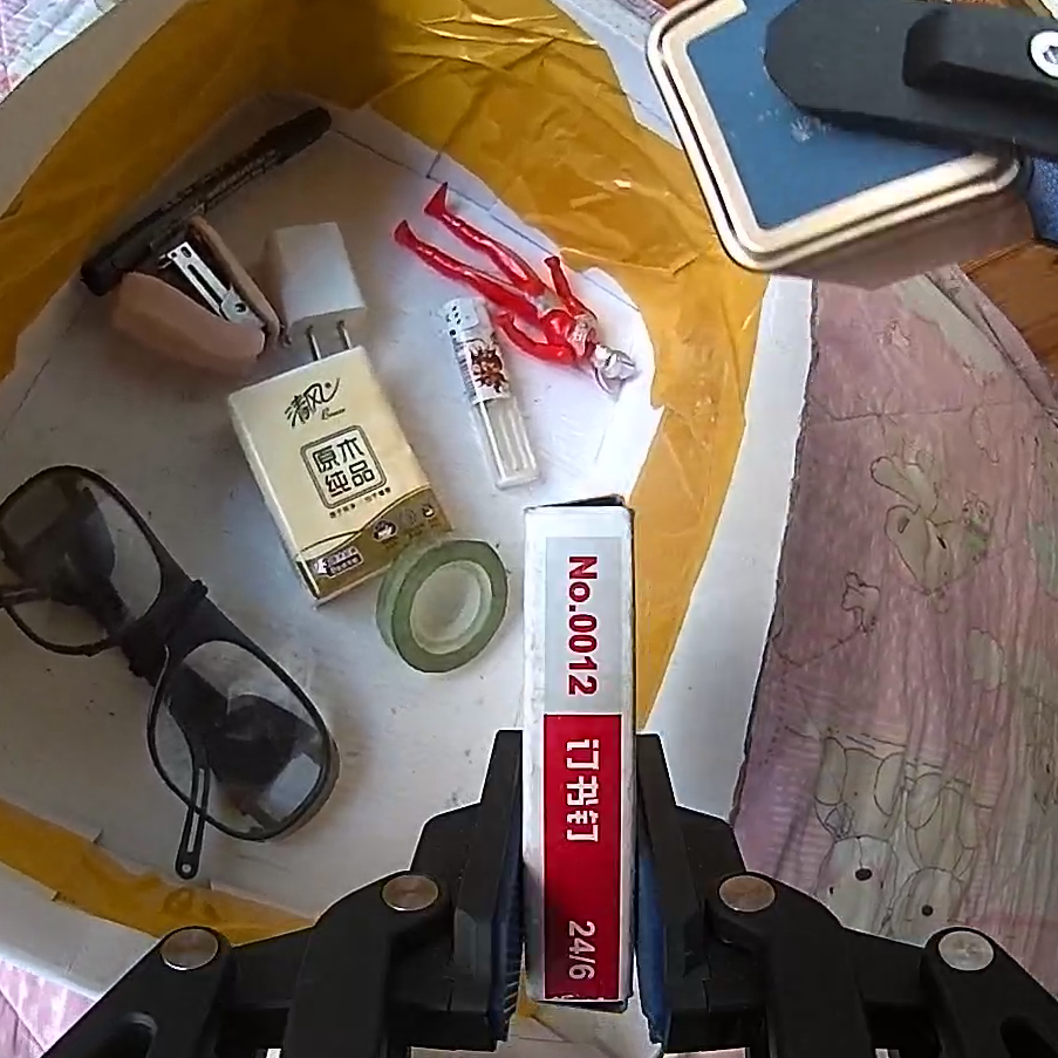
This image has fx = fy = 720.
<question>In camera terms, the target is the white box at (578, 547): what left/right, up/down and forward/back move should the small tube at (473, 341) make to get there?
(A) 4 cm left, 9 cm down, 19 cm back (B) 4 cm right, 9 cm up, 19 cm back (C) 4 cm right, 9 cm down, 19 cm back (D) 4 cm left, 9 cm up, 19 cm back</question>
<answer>C</answer>
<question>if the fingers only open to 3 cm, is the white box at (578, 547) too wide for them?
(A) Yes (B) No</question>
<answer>B</answer>
